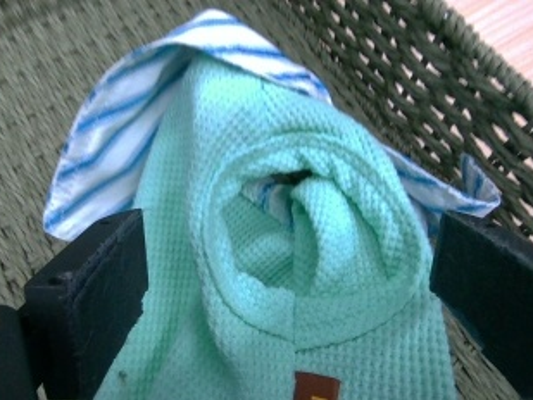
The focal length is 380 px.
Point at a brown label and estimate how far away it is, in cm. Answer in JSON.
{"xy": [316, 387], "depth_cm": 12.0}
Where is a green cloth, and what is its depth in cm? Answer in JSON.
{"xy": [278, 299], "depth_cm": 13.2}
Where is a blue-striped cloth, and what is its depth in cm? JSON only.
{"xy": [94, 190], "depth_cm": 15.9}
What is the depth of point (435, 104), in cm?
15.1
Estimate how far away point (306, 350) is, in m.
0.12
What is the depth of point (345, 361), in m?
0.12
